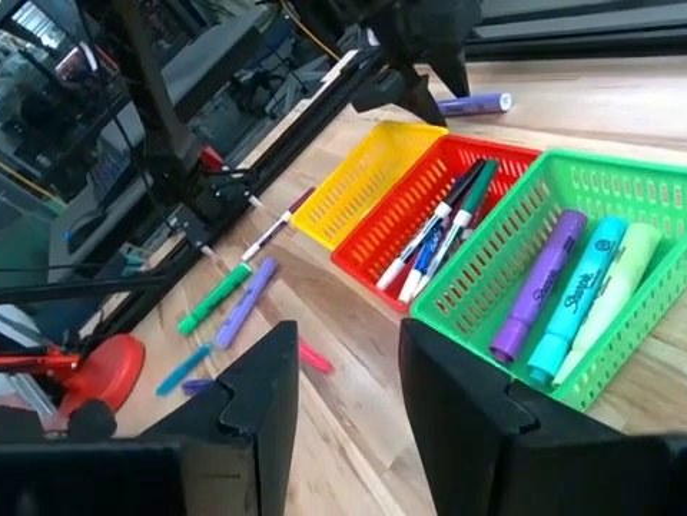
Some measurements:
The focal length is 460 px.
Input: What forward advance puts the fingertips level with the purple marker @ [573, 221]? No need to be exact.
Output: Still 8 inches.
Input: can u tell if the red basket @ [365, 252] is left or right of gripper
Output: Pretty sure it's right.
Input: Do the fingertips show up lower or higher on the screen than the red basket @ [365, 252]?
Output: In the camera image, the fingertips appear lower than the red basket @ [365, 252].
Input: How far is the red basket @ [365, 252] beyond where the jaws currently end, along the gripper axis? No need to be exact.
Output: 12 inches ahead.
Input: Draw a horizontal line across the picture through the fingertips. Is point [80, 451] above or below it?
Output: Point [80, 451] appears below the fingertips in the picture.
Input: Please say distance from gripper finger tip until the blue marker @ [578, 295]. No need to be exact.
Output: Around 9 inches to the blue marker @ [578, 295].
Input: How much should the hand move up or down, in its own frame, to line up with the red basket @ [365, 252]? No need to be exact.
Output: Go 3 inches down.
